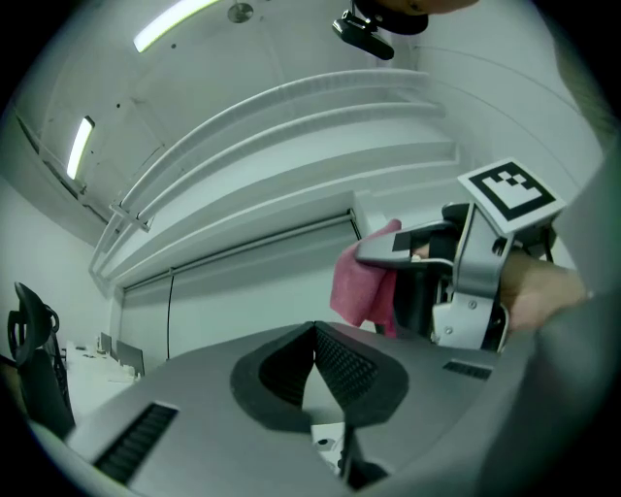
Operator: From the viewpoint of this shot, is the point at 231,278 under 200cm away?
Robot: Yep
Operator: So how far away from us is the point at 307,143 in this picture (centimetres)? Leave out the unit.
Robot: 83.2
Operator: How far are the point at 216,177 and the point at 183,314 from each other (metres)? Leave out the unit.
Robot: 1.168
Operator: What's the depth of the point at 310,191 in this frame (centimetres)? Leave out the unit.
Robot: 85.8
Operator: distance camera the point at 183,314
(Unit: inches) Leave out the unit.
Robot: 38.2
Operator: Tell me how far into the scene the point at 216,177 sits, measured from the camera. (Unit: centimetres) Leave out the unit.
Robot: 89.4
